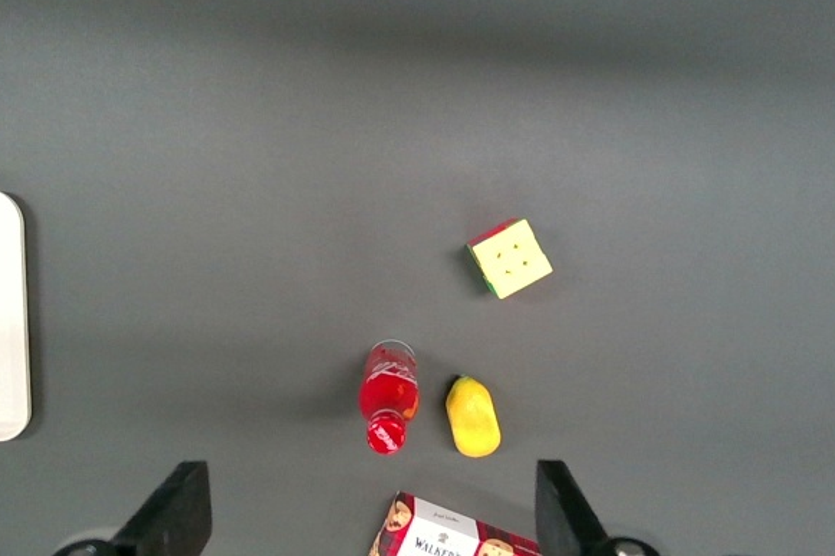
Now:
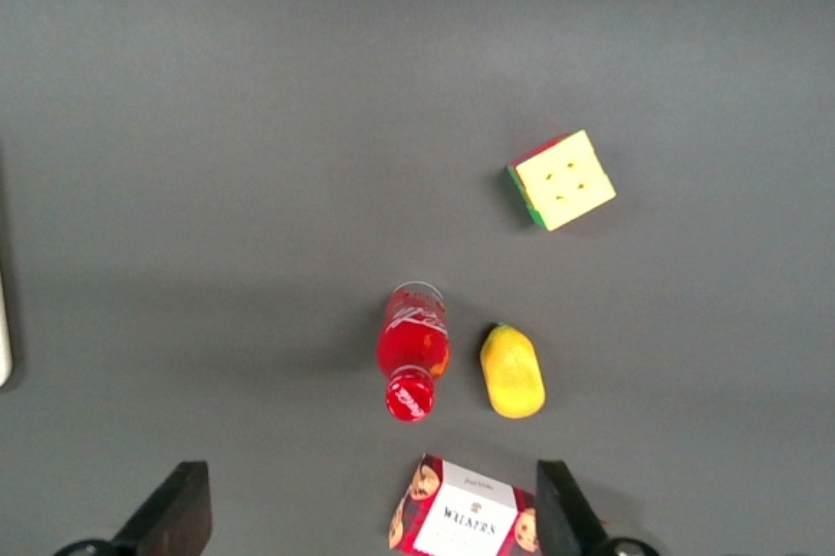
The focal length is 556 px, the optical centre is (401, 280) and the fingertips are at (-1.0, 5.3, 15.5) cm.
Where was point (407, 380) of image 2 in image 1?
[384, 420]
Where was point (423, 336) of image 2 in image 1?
[397, 385]
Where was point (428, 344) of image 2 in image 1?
[401, 391]
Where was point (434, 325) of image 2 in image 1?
[406, 377]
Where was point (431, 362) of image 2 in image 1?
[404, 407]
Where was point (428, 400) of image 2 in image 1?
[401, 437]
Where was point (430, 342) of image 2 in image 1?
[403, 390]
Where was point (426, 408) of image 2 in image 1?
[399, 444]
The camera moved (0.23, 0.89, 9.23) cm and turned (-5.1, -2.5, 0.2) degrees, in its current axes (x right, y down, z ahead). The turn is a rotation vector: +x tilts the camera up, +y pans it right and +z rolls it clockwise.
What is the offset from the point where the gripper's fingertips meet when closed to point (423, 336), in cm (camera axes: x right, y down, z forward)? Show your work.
In image 1: (397, 385)
Lens distortion: small
With the camera's turn undone = (397, 385) rotated by (5.1, 2.5, -0.2) degrees = (421, 334)
Disparity in x = 421 − 423 = -2 px, too small to triangulate
Depth ≈ 36.9 cm
Right of the camera = (x − centre x) × depth ÷ focal length = (423 − 401) × 36.9 ÷ 556 = 1.5 cm
Down from the camera = (y − centre y) × depth ÷ focal length = (336 − 280) × 36.9 ÷ 556 = 3.7 cm
From the fingertips = (right, down, depth) − fingertips = (1.5, 3.7, 36.9) − (-1.0, 5.3, 15.5) = (2.5, -1.6, 21.4) cm
Between the fingers? no
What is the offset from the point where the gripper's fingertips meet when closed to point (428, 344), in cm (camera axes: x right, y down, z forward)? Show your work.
In image 1: (401, 391)
Lens distortion: small
With the camera's turn undone = (401, 391) rotated by (5.1, 2.5, -0.2) degrees = (425, 340)
Disparity in y = 340 − 344 = -4 px, too small to triangulate
Depth ≈ 36.8 cm
Right of the camera = (x − centre x) × depth ÷ focal length = (428 − 401) × 36.8 ÷ 556 = 1.8 cm
Down from the camera = (y − centre y) × depth ÷ focal length = (344 − 280) × 36.8 ÷ 556 = 4.2 cm
From the fingertips = (right, down, depth) − fingertips = (1.8, 4.2, 36.8) − (-1.0, 5.3, 15.5) = (2.8, -1.1, 21.3) cm
Between the fingers? no
